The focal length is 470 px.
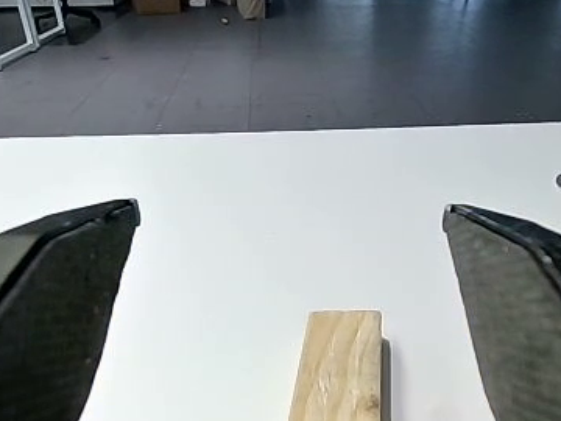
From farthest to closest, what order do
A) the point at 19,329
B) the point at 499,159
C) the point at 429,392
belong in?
the point at 499,159, the point at 429,392, the point at 19,329

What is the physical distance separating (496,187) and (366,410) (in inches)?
9.50

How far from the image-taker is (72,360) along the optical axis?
0.07 m

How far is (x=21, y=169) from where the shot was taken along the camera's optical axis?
401 mm

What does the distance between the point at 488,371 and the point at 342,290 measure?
19.0 cm

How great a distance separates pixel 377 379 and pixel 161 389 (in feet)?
0.32

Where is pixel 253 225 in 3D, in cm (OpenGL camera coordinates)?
(-1.9, -1.0, -32.7)

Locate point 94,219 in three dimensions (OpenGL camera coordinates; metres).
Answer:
(-0.032, -0.001, -0.084)

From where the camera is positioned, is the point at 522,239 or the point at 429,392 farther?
the point at 429,392

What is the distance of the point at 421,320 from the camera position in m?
0.25

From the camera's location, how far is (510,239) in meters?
0.07

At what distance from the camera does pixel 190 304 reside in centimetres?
26.3

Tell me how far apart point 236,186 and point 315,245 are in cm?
9.8

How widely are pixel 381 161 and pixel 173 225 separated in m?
0.18

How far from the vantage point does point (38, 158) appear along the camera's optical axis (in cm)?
41.7

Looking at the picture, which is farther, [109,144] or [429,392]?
[109,144]

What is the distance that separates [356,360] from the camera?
0.20 meters

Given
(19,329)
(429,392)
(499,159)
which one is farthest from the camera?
(499,159)

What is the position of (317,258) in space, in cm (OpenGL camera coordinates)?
(2.3, -3.0, -29.5)

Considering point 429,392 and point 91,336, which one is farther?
point 429,392

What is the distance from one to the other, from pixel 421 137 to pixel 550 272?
39.5 cm

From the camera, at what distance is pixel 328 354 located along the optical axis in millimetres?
209

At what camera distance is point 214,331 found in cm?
24.6
